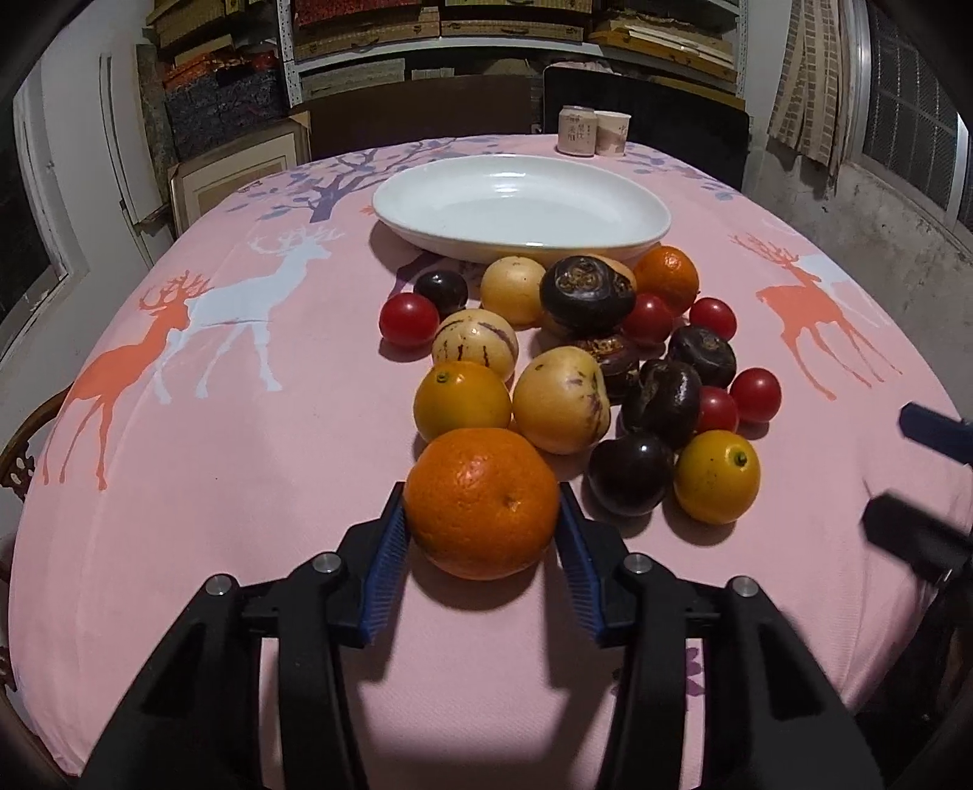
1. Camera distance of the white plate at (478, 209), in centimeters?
It's roughly 31.6cm from the lens.
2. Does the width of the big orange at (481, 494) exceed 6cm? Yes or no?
no
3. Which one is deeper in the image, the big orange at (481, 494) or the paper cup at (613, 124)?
The paper cup.
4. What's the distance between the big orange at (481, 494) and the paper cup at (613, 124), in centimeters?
Around 67.4cm.
